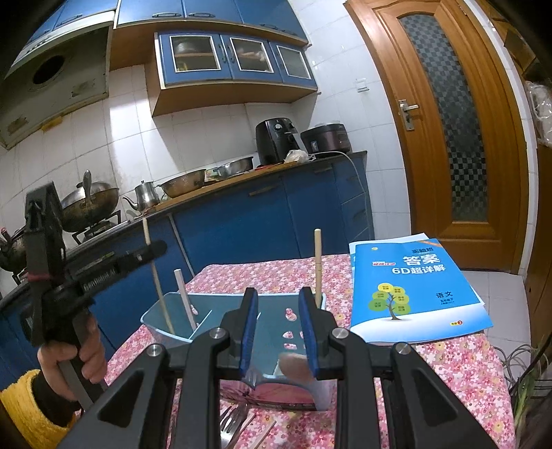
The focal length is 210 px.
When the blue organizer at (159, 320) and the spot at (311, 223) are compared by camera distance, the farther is the spot at (311, 223).
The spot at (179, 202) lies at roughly 590 mm from the camera.
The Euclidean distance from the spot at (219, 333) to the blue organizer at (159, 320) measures 191 mm.
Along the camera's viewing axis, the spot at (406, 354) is 60 mm out.
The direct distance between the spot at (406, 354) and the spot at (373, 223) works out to 1551 mm.
